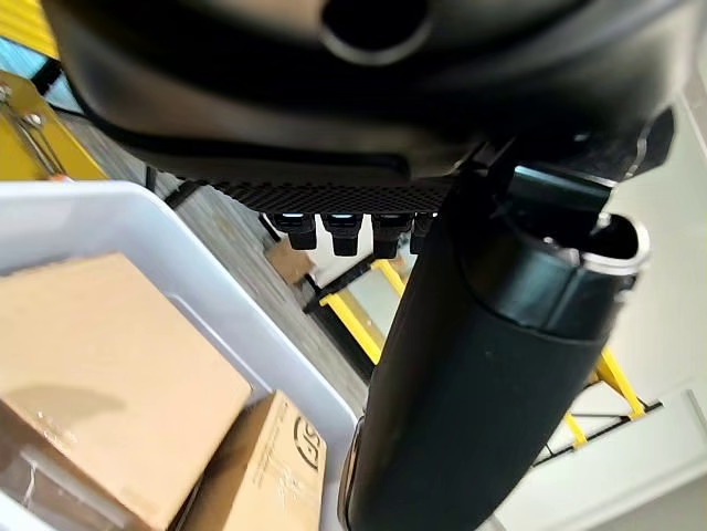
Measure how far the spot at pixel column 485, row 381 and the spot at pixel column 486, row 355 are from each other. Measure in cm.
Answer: 0.6cm.
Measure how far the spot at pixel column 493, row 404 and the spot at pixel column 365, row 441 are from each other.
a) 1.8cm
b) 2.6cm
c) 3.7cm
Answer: c
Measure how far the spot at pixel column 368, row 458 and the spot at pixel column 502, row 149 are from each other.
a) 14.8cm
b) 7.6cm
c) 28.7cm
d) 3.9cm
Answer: b
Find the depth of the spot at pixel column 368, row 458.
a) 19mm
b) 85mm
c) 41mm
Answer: b
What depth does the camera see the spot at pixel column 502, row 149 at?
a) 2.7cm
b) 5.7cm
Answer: b
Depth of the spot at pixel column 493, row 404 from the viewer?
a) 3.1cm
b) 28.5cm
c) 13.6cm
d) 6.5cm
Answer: d
